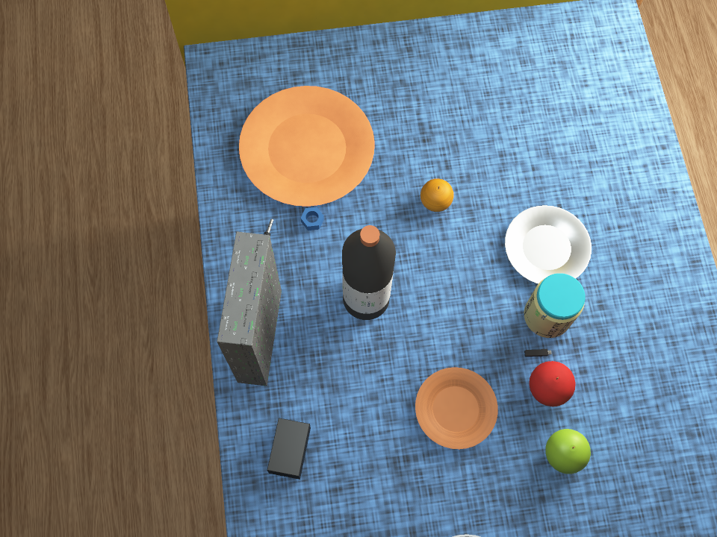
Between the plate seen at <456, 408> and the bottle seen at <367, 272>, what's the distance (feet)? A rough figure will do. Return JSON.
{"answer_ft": 1}
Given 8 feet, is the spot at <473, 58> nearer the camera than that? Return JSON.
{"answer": true}
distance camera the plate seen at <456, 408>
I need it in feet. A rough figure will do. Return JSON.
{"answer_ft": 5}
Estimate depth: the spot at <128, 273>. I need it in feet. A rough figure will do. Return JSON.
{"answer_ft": 9}
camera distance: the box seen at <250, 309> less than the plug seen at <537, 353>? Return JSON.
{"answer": true}
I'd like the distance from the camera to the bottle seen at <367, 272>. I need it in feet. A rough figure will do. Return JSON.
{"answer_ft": 5}
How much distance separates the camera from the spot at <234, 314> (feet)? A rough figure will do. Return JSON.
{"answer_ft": 5}
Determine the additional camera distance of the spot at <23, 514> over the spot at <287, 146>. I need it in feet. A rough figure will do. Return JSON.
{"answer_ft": 2}
